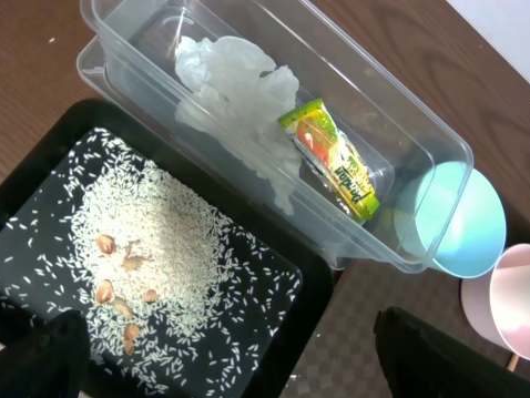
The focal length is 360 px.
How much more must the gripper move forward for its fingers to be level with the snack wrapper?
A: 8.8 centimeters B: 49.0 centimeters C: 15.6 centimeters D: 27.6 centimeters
D
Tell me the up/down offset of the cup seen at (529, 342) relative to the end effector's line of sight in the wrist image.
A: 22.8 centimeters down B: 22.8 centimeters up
A
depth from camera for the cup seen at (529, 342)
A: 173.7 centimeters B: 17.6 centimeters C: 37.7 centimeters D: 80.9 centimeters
C
